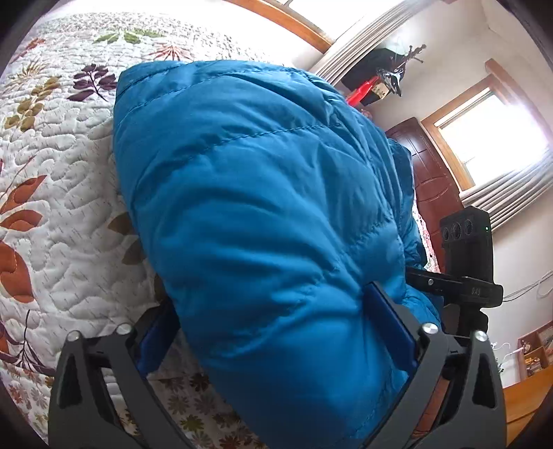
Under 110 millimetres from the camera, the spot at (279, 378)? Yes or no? Yes.
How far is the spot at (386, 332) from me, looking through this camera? 82 millimetres.
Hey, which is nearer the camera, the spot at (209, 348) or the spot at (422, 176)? The spot at (209, 348).
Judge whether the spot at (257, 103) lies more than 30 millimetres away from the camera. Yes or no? Yes.
